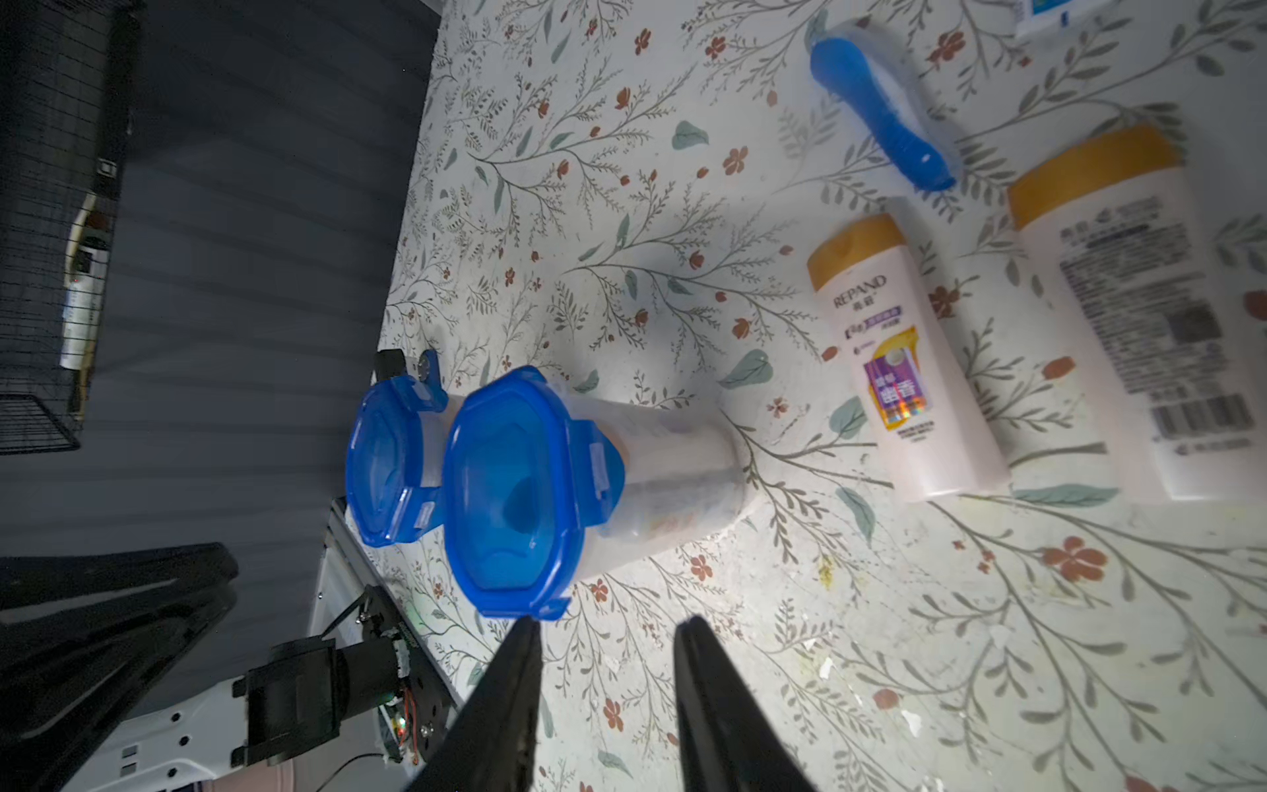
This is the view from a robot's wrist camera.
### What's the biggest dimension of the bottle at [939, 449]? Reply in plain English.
The physical length of the bottle at [939, 449] comes to roughly 11.9cm.

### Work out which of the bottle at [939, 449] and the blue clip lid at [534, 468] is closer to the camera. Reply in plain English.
Comparing the bottle at [939, 449] with the blue clip lid at [534, 468], the nearer to the camera is the blue clip lid.

